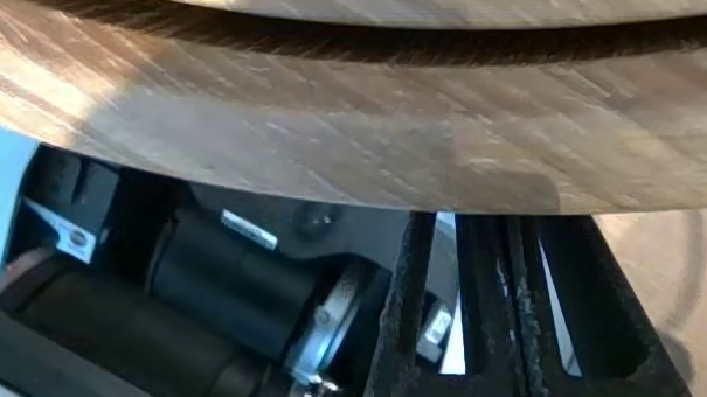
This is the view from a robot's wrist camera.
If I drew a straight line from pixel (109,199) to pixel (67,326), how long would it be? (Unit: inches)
About 11.2in
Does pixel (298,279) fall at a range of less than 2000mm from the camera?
Yes
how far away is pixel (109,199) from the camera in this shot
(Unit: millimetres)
About 681mm
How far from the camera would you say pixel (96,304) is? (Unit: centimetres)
About 44.0cm
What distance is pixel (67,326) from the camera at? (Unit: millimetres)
About 412mm
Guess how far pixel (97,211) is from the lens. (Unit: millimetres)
About 688mm
